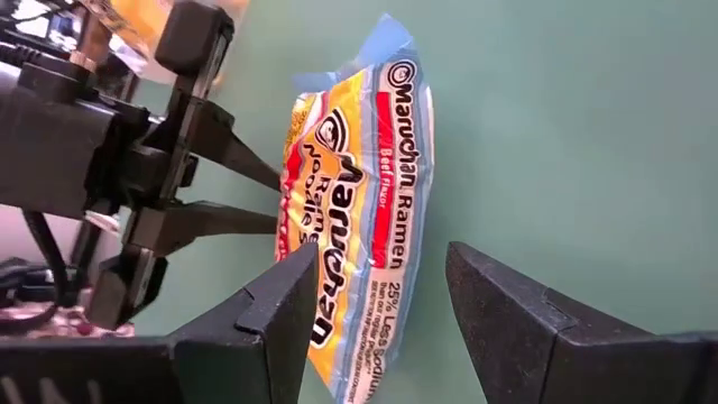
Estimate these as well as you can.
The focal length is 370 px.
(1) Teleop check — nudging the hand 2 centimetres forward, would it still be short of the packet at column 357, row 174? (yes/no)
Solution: yes
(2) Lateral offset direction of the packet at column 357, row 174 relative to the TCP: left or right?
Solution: left
